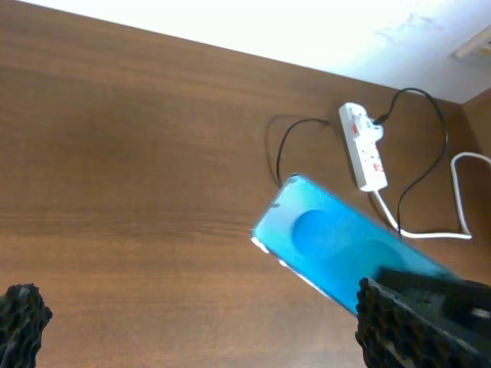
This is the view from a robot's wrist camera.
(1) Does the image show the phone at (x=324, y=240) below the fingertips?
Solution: no
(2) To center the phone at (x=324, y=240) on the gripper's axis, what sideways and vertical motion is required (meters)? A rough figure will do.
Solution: 0.10 to the right, then 0.09 down
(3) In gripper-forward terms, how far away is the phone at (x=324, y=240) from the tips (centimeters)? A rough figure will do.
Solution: 16
